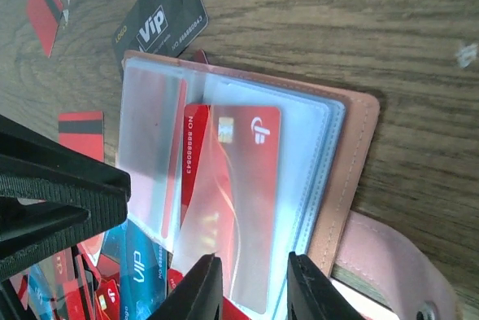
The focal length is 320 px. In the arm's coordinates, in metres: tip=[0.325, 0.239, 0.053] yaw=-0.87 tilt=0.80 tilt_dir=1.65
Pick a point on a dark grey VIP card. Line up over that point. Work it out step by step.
Dark grey VIP card: pixel (167, 16)
Going straight down, the gripper lands at: (304, 251)
Offset right in the picture ≈ -0.091 m
Offset up in the picture ≈ 0.114 m
Picture right, in the arm's axes = (cos(yaw), sin(yaw)) = (cos(-0.87), sin(-0.87)) = (0.645, -0.764)
Picture up, in the arm's axes = (-sin(yaw), cos(yaw)) = (0.764, 0.645)
Move = offset right × picture right + offset up × picture up = -0.091 × (0.645, -0.764) + 0.114 × (0.764, 0.645) = (0.028, 0.143) m
Goal = tip + move = (0.325, 0.239) + (0.028, 0.143) = (0.353, 0.382) m
Distance to move = √(0.028² + 0.143²) = 0.146 m
Already lined up (within 0.02 m)? 0.146 ≥ 0.02, so no
